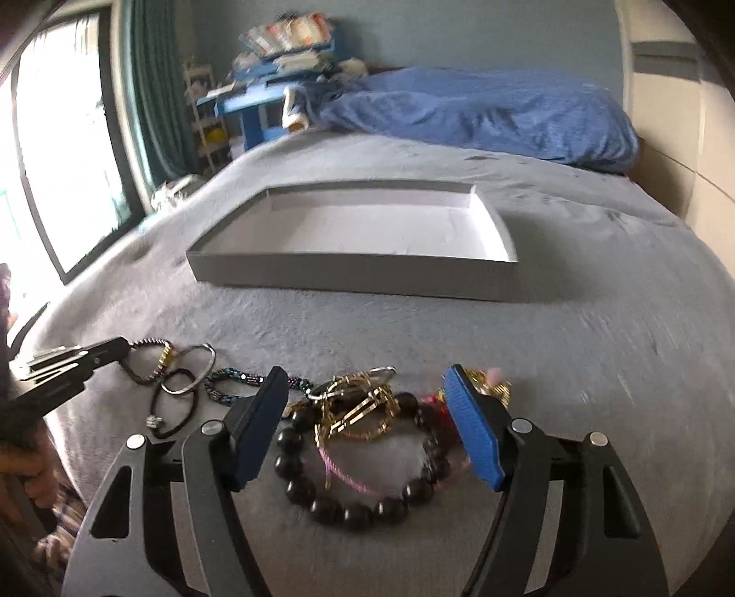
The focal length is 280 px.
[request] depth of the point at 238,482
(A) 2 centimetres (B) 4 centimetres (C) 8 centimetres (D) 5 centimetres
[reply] D
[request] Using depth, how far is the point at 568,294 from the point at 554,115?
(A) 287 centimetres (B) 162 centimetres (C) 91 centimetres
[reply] C
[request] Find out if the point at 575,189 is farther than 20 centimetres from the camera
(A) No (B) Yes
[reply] B
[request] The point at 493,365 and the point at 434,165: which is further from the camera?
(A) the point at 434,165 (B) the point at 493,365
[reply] A
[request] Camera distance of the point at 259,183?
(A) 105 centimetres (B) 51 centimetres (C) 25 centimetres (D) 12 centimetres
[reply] B
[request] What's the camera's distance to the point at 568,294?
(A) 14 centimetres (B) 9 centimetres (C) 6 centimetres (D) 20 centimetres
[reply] D
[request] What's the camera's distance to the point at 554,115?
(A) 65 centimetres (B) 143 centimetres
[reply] A
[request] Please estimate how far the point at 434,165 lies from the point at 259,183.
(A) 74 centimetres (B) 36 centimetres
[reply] B
